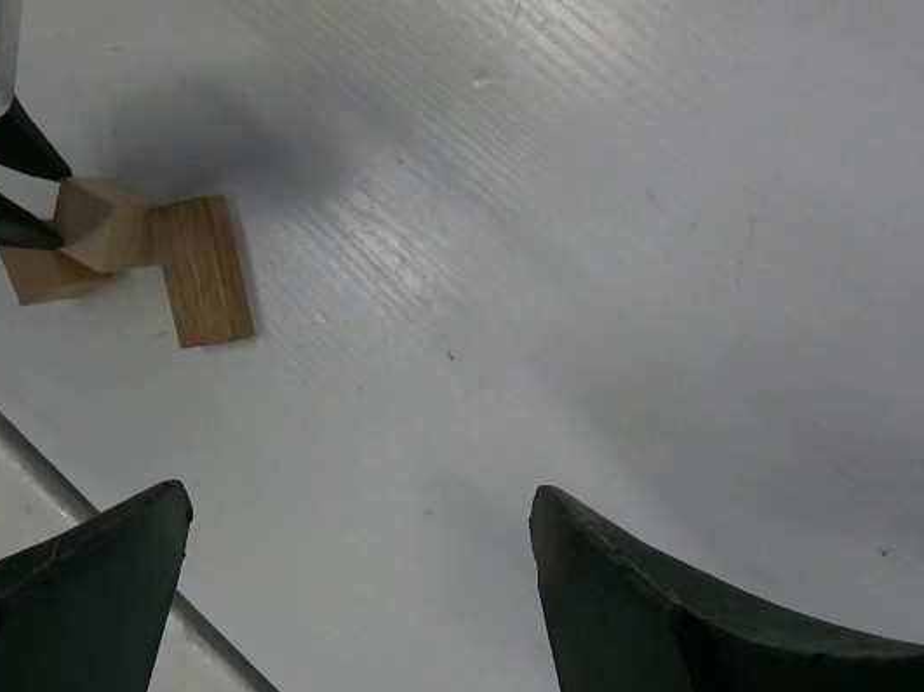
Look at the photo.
As viewed by the camera, the gripper fingers sit, relative to the cube near (98,223), on the right.
As the camera sees it, getting the metal rail near (72,506) to the cube near (98,223) takes a move of 2.0 inches to the right, 5.0 inches up and 3.5 inches back.
